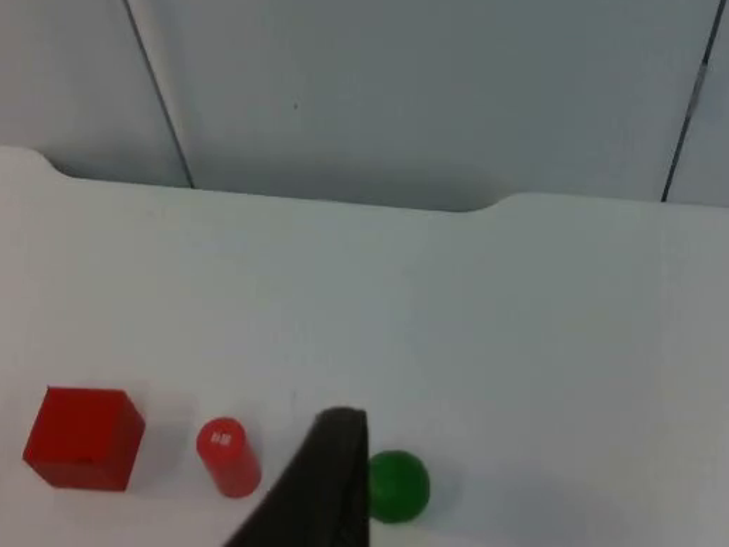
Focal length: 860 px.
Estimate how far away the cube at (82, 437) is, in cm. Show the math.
Physical size: about 6.8 cm
Endpoints: (28, 435), (139, 441)
Apparent size = sqrt((139 - 28)^2 + (441 - 435)^2) = 111 px
Distance from the camera = focal length * physical size / apparent size = 860 * 6.8 / 111 = 52.7 cm
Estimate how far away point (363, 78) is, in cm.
63.2
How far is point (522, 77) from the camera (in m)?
0.609
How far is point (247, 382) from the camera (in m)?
0.603
